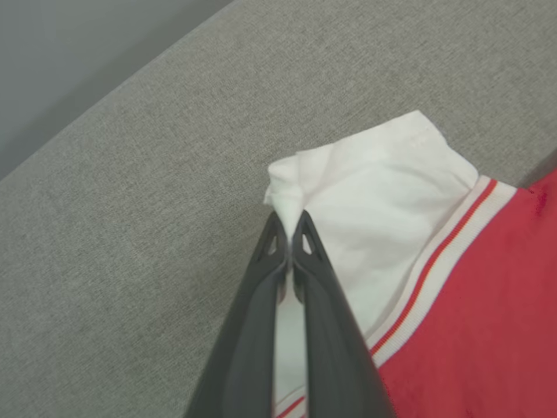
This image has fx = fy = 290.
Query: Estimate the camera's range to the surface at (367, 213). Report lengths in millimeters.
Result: 140 mm
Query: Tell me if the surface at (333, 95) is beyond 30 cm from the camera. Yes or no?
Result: No
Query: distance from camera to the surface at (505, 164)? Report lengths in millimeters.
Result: 150 mm
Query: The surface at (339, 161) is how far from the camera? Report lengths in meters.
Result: 0.142 m
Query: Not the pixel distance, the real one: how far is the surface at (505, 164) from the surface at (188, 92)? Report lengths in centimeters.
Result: 18.9 cm
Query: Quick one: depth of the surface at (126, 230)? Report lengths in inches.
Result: 6.4 in
